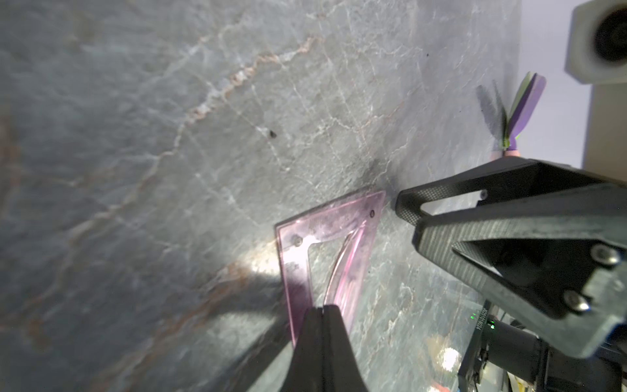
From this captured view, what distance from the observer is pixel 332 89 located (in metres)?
0.098

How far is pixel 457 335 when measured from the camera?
0.870 feet

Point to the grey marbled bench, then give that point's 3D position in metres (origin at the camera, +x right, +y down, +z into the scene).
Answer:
[169,136], at (-0.040, -0.015, 0.060)

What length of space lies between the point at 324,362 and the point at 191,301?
4.4cm

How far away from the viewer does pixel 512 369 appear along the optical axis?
311 millimetres

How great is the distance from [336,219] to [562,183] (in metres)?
0.110

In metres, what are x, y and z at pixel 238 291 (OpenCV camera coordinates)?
(-0.027, 0.032, 0.077)

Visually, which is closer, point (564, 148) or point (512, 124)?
point (512, 124)

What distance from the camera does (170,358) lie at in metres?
0.065

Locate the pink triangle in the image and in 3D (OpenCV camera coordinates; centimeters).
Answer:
(326, 223), at (0.5, 1.3, 10.3)

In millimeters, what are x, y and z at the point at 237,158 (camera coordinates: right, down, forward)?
(-26, -11, 73)

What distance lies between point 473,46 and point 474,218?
214 millimetres

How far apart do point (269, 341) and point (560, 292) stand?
0.377 ft

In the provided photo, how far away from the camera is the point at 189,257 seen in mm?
66

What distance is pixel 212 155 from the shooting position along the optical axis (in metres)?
0.068

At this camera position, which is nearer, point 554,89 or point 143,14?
point 143,14

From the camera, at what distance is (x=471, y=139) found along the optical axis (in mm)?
237

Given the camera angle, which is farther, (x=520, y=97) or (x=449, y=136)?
(x=520, y=97)

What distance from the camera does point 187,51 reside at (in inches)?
2.40
